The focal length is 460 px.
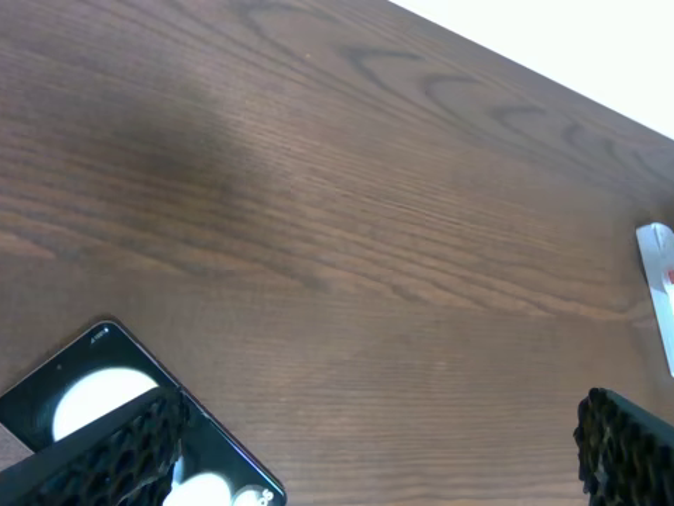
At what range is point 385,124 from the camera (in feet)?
1.477

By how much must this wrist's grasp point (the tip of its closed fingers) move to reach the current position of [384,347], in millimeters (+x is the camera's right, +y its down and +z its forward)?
(30, 44, 276)

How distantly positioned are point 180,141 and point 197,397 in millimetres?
185

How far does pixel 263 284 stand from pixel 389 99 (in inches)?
9.56

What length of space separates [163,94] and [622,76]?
0.616 metres

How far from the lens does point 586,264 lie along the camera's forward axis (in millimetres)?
524

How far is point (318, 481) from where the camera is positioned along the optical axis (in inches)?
12.44

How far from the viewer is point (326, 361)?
34.6cm

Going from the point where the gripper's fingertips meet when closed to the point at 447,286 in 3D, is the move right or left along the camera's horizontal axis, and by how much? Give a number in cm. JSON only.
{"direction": "right", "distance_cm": 9.5}

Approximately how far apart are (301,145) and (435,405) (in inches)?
9.78

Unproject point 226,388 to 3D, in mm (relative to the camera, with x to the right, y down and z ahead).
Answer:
(-72, 90, 311)

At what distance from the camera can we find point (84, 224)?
308 mm

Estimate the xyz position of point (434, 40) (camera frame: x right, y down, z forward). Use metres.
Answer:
(0.116, -0.252, 0.529)

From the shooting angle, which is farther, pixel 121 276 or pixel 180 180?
pixel 180 180

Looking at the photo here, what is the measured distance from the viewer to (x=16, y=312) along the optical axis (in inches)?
10.95

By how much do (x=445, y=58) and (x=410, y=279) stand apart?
28.8cm

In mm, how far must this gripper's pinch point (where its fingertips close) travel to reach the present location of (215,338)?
242

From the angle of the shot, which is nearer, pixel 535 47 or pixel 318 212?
pixel 318 212

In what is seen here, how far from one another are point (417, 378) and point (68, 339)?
248mm

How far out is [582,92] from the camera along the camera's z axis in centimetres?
65.0

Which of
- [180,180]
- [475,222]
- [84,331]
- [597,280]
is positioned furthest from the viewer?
[597,280]

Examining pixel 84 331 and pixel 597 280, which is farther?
pixel 597 280

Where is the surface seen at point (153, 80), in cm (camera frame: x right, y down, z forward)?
(-13.8, -13.0, 36.0)

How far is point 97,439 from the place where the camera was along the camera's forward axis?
7.4 centimetres

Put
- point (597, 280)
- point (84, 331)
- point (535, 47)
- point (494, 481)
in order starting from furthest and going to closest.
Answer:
point (535, 47) > point (597, 280) > point (494, 481) > point (84, 331)

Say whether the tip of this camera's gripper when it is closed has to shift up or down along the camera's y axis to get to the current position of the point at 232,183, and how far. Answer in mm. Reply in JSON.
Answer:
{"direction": "up", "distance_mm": 87}

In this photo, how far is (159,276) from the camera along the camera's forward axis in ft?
1.039
